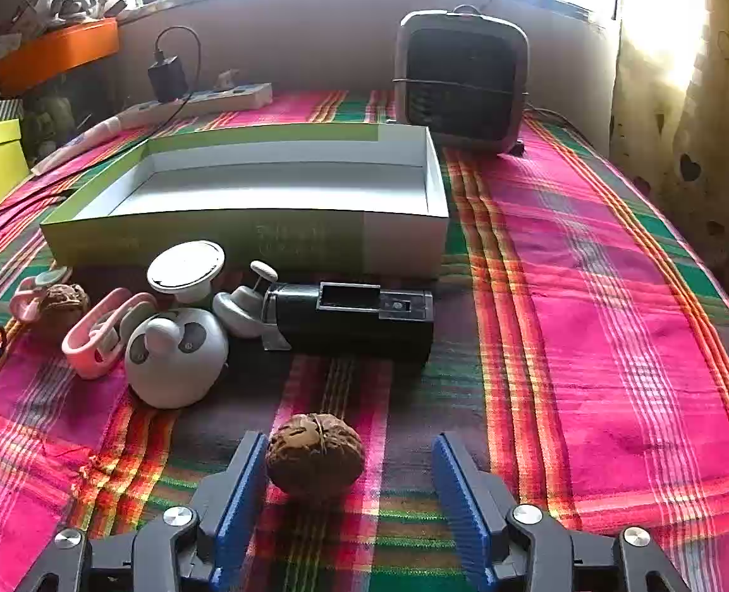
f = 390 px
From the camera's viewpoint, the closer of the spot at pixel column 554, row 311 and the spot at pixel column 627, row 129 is the spot at pixel column 554, row 311.
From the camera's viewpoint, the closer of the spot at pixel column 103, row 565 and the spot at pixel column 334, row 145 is the spot at pixel column 103, row 565.
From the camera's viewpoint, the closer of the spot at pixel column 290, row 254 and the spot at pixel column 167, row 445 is the spot at pixel column 167, row 445.
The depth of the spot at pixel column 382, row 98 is 0.518 m.
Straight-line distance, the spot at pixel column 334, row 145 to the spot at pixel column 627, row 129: 0.606 m.
